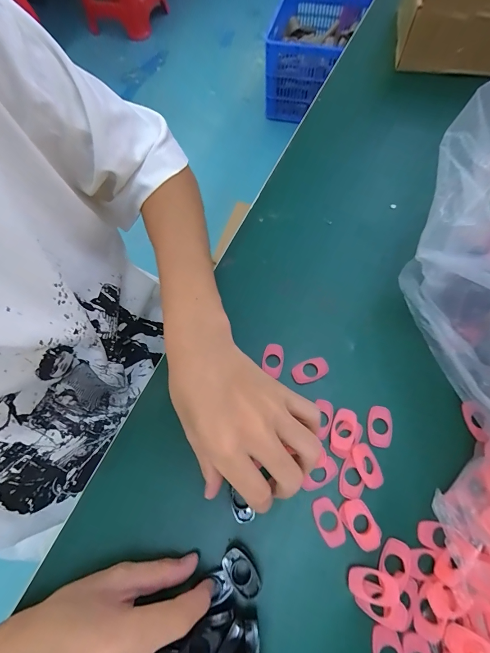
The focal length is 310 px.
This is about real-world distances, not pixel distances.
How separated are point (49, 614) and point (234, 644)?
120 mm

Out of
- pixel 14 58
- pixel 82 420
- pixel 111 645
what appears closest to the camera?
pixel 111 645

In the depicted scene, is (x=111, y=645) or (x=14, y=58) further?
(x=14, y=58)

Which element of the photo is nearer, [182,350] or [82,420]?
[182,350]

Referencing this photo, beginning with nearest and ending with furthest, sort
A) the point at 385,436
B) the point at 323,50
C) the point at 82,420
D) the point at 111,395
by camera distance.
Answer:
the point at 385,436 < the point at 82,420 < the point at 111,395 < the point at 323,50

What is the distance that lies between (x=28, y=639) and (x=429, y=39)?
0.753m

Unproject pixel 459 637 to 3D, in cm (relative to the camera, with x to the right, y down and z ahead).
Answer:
(13.7, 19.9, 19.9)

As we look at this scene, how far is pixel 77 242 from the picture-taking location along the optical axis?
0.878 ft

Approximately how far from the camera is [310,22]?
1.439m

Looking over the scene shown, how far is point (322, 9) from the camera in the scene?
1372 millimetres

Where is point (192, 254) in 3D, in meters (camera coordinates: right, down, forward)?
(-0.044, -0.061, 0.265)

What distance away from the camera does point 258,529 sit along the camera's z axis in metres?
0.249

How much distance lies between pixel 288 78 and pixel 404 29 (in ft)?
3.776

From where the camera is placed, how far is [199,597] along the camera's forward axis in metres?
0.203

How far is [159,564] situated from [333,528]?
0.423 feet

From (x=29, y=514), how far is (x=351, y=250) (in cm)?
40.0

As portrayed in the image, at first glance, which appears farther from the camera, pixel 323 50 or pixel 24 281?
pixel 323 50

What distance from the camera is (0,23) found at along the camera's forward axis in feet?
0.606

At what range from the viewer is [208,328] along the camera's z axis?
8.86 inches

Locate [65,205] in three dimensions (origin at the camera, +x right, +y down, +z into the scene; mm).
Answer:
(-142, -96, 247)

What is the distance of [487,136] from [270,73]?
1563mm

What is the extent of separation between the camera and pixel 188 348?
0.215m

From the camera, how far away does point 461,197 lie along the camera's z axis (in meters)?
0.212
